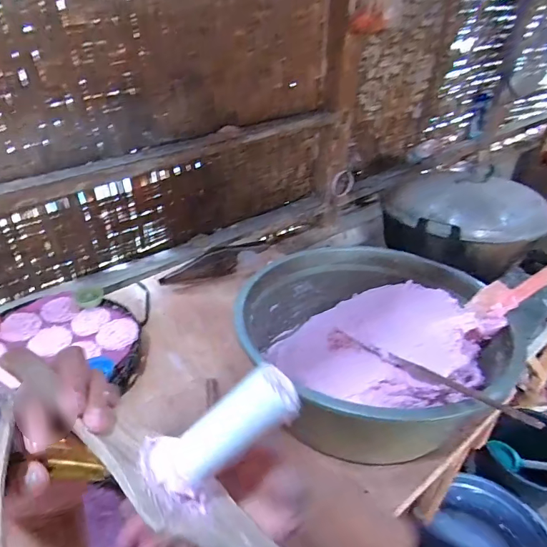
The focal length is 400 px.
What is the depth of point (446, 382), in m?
0.51
